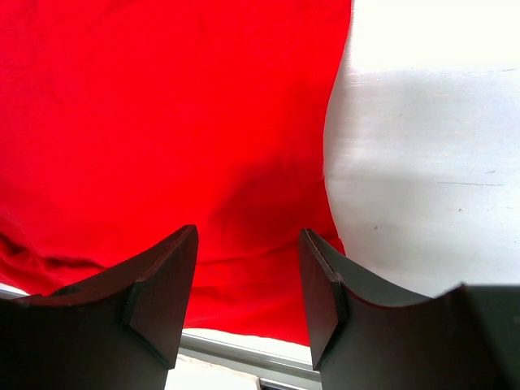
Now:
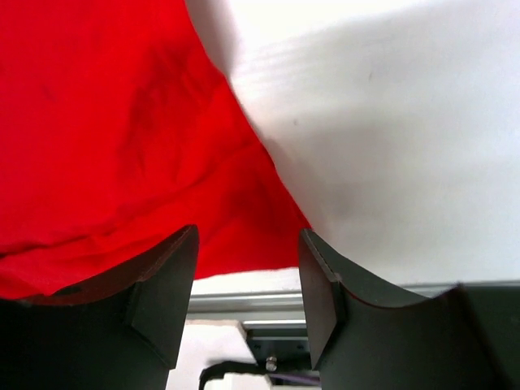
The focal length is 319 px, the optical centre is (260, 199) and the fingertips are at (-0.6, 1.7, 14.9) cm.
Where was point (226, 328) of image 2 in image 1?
[244, 381]
